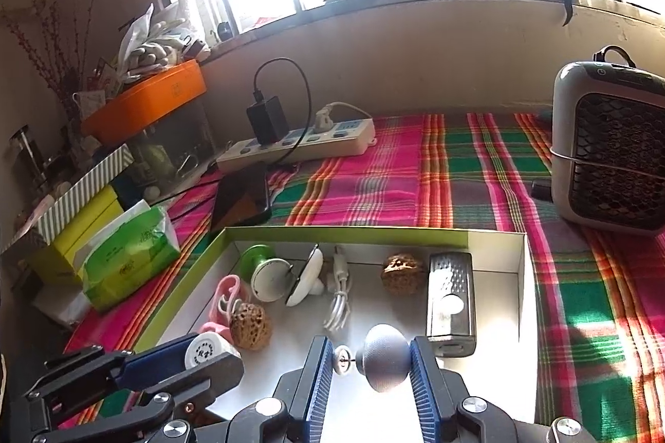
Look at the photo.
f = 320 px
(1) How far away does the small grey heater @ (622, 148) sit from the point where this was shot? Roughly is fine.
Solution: About 156 mm.
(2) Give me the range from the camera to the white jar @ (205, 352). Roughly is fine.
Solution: About 143 mm.
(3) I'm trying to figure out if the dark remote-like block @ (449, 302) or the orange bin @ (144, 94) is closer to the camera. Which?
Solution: The dark remote-like block.
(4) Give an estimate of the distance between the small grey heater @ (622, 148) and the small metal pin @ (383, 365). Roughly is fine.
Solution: About 214 mm.
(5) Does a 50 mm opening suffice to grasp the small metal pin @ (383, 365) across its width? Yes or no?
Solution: Yes.
